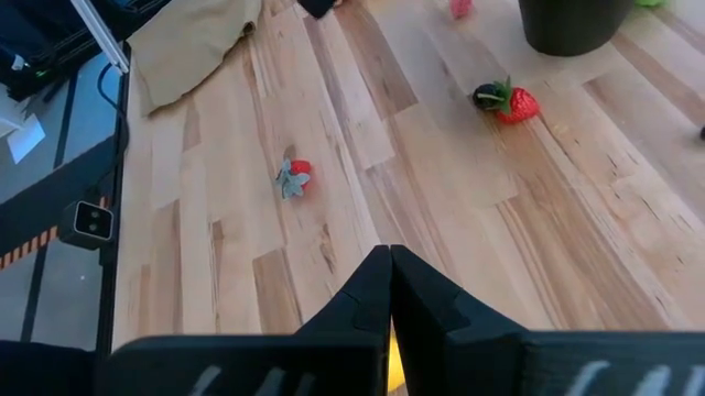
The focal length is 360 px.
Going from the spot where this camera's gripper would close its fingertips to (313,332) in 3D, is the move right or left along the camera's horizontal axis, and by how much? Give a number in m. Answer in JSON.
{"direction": "left", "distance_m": 0.018}

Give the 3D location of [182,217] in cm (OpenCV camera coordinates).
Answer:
(-20.9, 2.2, 41.7)

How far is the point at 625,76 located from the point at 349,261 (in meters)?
0.293

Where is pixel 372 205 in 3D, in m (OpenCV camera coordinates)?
(0.012, 0.006, 0.341)

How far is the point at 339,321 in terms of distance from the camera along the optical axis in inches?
2.44

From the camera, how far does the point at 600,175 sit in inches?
11.18

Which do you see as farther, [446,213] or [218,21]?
[218,21]

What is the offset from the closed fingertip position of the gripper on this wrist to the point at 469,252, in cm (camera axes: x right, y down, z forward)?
(8.0, 2.6, 18.4)

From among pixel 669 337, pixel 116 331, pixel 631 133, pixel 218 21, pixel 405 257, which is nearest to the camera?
pixel 669 337

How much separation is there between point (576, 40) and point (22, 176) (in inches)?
101.89

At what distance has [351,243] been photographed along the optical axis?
13.07 inches

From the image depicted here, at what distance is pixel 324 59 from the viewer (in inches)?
17.57

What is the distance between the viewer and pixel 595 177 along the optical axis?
28.5 cm

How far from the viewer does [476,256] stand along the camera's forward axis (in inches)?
11.45

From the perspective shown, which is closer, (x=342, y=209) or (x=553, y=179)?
(x=553, y=179)

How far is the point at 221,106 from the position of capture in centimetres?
47.6

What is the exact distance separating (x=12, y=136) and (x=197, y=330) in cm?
270.9

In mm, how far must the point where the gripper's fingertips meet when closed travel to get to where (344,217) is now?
238

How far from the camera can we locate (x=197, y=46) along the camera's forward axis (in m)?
0.532

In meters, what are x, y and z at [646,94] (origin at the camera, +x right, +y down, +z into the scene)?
(0.241, -0.088, 0.298)

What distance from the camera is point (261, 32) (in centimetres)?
51.4

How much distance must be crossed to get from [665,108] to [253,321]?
399 millimetres

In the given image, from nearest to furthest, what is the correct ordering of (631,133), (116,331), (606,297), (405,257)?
(405,257) < (606,297) < (631,133) < (116,331)

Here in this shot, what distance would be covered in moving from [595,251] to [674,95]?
5.96 inches

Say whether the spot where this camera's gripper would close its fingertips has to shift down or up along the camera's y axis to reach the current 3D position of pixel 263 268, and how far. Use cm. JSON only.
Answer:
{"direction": "down", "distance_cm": 5.1}

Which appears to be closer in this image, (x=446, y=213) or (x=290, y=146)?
(x=446, y=213)

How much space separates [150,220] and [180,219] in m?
0.047
